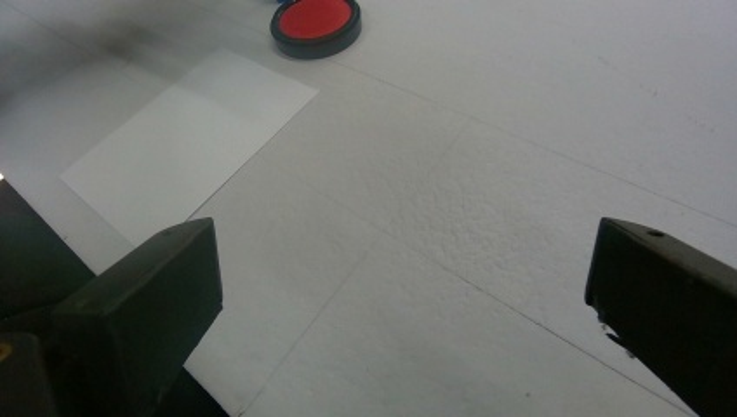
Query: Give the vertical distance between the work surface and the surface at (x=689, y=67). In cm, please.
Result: Its height is 0.0 centimeters.
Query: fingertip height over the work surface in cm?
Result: The drop is 7.3 centimeters.
